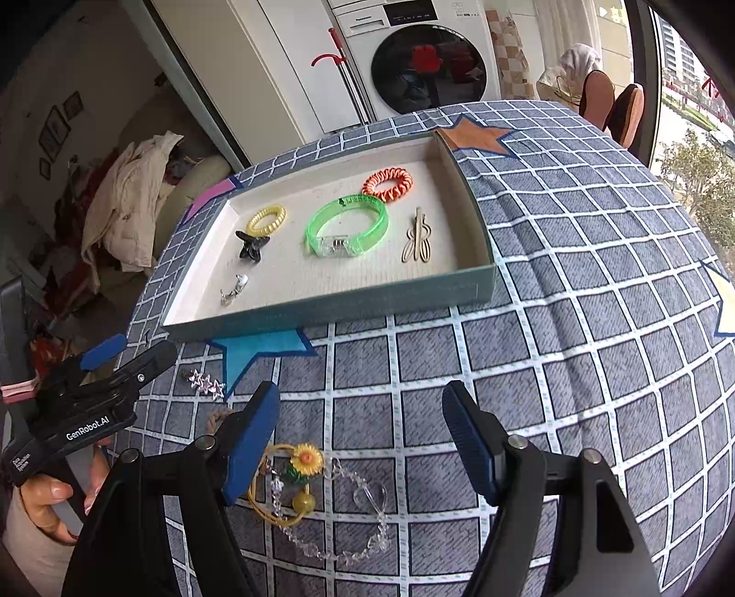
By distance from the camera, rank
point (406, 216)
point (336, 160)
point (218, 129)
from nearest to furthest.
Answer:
1. point (406, 216)
2. point (336, 160)
3. point (218, 129)

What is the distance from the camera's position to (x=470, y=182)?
0.24 m

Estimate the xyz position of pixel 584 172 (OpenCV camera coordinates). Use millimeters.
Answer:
(240, -151, 202)

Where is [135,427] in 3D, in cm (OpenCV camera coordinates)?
(-24.7, 12.6, 22.0)

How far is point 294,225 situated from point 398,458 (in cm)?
24.6

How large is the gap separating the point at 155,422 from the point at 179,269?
9.04 inches

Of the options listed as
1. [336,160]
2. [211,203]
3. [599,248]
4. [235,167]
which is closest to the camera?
[599,248]

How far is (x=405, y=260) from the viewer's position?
21.0 centimetres

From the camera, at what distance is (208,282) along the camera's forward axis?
29.4cm

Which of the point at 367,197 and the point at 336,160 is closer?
the point at 367,197

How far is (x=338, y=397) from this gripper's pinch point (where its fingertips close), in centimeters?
4.8

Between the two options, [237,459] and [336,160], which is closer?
[237,459]

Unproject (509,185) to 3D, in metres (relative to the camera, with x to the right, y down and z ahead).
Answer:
(0.144, -0.124, 0.225)

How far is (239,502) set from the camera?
149mm

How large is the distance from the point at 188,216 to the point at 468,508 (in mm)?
610

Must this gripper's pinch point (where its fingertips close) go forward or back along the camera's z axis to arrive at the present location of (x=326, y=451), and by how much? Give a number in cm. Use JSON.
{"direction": "forward", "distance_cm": 2.6}

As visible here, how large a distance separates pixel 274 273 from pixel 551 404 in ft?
0.80

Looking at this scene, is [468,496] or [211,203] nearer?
[468,496]

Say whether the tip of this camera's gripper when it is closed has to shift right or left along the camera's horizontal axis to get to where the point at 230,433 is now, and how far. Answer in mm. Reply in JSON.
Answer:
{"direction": "left", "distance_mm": 43}

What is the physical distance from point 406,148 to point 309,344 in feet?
0.79

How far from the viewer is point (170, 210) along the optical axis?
0.83 metres

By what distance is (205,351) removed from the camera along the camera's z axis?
0.24m

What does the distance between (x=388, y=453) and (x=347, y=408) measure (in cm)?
3.9

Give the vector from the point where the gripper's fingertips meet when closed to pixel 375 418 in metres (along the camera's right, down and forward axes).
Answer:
(0.008, 0.025, 0.029)

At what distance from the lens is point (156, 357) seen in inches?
5.84

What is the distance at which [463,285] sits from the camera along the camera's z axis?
0.521 ft

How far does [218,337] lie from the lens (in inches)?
9.16
